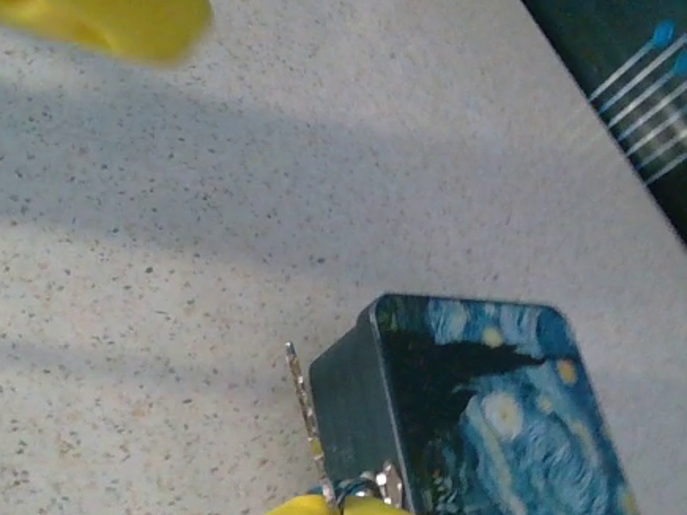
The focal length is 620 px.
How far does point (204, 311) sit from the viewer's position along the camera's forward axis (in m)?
0.324

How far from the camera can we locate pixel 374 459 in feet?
0.871

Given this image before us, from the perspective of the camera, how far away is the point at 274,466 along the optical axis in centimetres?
29.7

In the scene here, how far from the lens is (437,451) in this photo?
0.256 m

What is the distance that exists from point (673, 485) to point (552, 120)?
346 millimetres

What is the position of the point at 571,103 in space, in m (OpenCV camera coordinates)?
(0.232, -0.156, 0.643)

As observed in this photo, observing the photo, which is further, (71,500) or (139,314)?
(139,314)

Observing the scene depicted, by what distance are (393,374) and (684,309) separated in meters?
0.399

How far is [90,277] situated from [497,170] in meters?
0.341

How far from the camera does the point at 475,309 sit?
1.020ft

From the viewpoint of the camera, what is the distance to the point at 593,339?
0.465m

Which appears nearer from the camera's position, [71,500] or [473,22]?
[71,500]

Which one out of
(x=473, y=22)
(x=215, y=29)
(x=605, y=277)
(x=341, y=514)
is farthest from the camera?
(x=473, y=22)

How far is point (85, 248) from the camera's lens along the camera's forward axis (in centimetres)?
31.0

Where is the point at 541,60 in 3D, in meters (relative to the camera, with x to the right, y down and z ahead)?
(0.206, -0.205, 0.662)

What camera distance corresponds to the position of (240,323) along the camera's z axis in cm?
33.0

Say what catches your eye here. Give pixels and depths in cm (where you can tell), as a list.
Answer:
- key (304, 405)
- tin (501, 437): 27.6 cm

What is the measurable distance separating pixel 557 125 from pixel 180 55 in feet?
1.838
